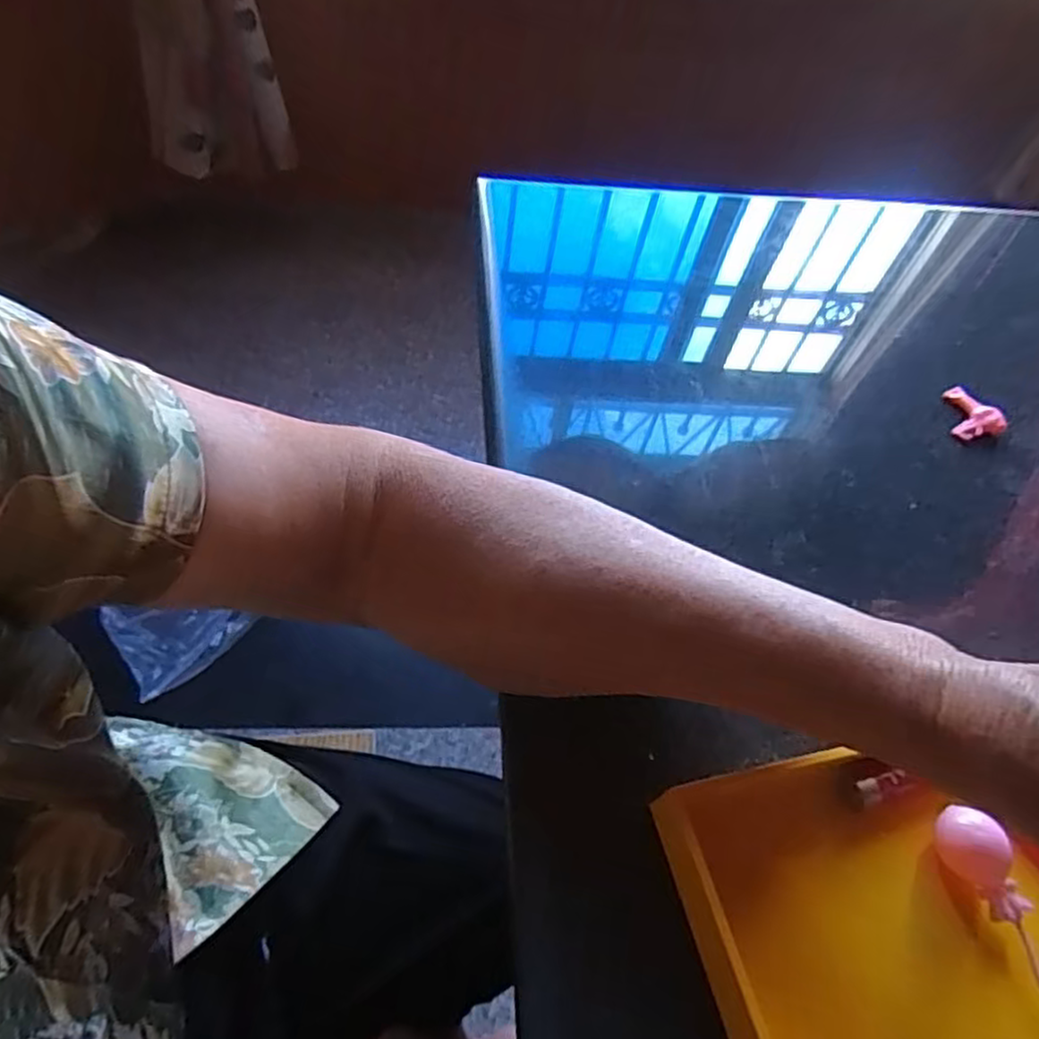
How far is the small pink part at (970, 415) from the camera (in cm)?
39.1
